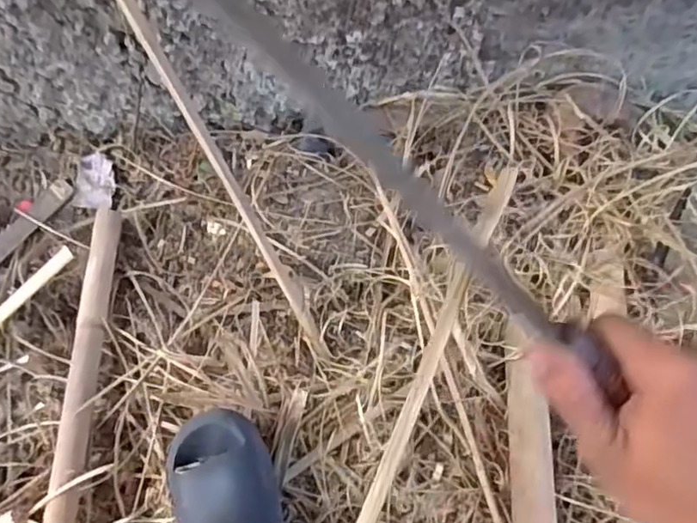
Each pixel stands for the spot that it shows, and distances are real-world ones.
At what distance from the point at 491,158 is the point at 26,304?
0.669 metres

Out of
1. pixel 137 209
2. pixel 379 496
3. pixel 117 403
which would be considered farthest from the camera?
pixel 137 209

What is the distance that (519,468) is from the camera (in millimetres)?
701

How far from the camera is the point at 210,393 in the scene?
0.759 m

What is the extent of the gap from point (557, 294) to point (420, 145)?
0.918ft

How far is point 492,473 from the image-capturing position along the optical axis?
28.11 inches

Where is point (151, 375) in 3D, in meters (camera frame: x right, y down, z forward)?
(-0.250, 0.146, 0.762)

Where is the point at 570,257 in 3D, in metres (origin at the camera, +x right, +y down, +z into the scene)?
(0.296, -0.004, 0.825)

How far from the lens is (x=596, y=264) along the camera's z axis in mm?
799

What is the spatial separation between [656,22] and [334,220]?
0.519m

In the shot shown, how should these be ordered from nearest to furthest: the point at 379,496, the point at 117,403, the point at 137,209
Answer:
the point at 379,496
the point at 117,403
the point at 137,209

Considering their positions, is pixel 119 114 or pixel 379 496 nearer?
pixel 379 496

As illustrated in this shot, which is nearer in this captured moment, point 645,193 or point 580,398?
point 580,398

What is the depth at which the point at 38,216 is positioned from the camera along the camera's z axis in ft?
2.784

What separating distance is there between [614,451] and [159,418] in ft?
1.960

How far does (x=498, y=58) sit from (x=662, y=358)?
0.680 meters

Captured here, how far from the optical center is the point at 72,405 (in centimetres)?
72.5

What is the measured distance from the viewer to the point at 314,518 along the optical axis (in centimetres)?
71.8

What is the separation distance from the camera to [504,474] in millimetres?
721

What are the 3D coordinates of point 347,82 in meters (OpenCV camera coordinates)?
(-0.002, -0.252, 0.881)

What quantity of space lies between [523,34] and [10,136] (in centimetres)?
73.6

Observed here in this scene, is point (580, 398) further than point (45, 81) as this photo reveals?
No

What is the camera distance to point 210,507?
0.648 meters
